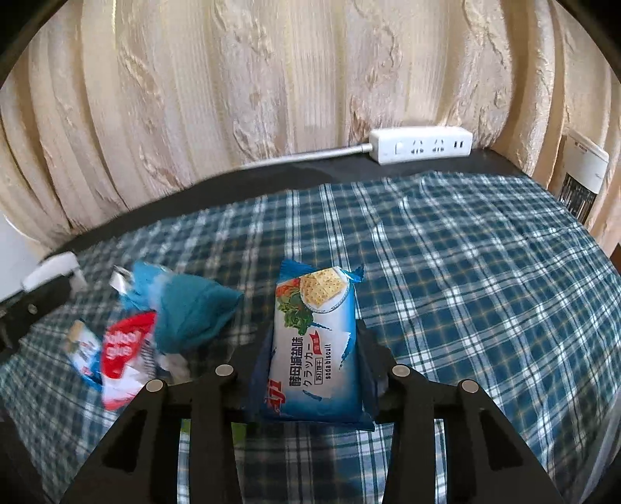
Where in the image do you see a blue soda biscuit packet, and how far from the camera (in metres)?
[314,349], 0.099 metres

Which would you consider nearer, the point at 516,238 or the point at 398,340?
the point at 398,340

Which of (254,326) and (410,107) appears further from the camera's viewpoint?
(410,107)

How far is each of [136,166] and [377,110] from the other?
0.39 metres

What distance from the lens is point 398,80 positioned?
24.9 cm

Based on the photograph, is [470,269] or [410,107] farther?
[410,107]

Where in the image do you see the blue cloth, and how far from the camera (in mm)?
(190,310), 129 mm

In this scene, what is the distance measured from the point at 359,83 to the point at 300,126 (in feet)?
0.35

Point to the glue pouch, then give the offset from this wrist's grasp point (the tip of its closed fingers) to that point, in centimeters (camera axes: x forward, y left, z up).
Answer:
(124, 349), offset (-0.3, 13.7, -2.7)

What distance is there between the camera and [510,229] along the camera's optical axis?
183 mm

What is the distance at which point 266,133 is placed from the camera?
0.30 metres

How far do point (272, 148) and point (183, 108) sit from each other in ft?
0.49

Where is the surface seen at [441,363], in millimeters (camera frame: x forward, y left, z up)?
(118, -77, -59)

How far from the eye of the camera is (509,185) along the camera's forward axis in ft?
0.79

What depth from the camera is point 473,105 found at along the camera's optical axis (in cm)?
26.0

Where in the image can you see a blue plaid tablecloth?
(485, 291)

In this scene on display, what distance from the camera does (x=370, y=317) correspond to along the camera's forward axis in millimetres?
149

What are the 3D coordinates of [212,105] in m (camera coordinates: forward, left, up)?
(0.250, 0.132, 0.212)

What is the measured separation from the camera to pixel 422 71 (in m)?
0.23

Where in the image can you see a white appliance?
(582,175)

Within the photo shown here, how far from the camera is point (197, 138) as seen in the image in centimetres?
28.5

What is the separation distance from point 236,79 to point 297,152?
14.6 centimetres

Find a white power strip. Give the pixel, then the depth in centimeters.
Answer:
(421, 145), 29.5 centimeters
